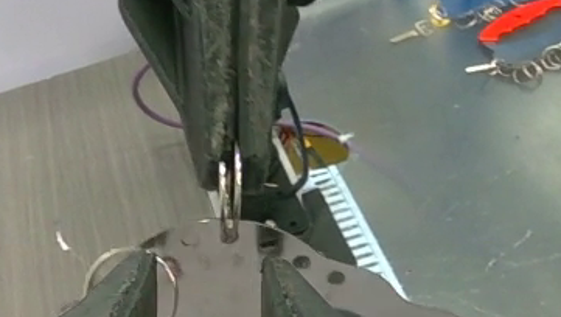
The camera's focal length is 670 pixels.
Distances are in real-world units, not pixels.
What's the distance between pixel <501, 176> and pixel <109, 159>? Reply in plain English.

As the crow flies, pixel <501, 176> to pixel <109, 159> is 0.399m.

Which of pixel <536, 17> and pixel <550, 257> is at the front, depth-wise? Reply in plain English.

In the comparison between pixel <536, 17> and pixel <550, 257>, the closer to the camera is pixel <550, 257>.

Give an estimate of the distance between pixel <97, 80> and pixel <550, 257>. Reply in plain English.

Straight-line distance, pixel <97, 80> to pixel <550, 257>: 0.551m.

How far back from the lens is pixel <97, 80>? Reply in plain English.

Along the camera's viewing axis, pixel <97, 80> is 0.829m out.

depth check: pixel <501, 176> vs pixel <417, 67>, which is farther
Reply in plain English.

Comparing pixel <501, 176> with pixel <417, 67>, the object at greater depth is pixel <417, 67>.

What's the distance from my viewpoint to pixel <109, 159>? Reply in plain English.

The scene depth at pixel <109, 159> is 0.725m.

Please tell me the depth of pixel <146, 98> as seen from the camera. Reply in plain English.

From where the picture was taken, pixel <146, 98> is about 0.790m away.

